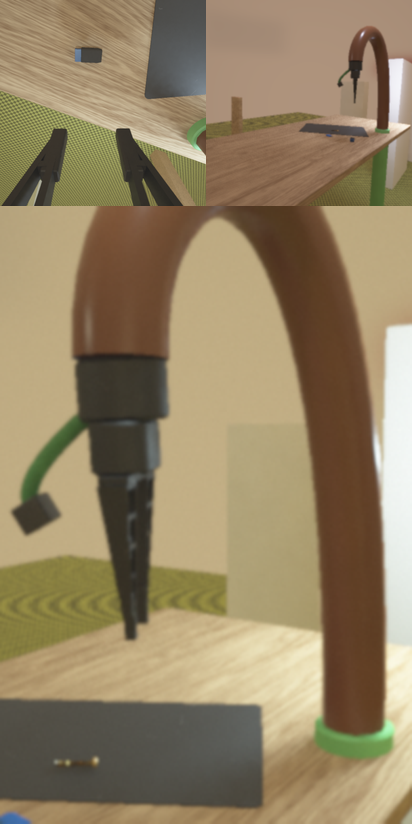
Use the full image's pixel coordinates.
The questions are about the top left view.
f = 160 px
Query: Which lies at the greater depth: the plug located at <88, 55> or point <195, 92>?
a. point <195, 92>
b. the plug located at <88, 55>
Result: a
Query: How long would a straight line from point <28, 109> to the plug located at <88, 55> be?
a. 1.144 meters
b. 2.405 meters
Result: a
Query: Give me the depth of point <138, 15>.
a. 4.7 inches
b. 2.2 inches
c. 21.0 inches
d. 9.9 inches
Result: d
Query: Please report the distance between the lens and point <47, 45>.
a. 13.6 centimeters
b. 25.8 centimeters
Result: b
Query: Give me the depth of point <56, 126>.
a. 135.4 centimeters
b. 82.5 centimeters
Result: a
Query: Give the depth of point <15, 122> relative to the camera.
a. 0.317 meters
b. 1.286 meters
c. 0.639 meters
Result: b
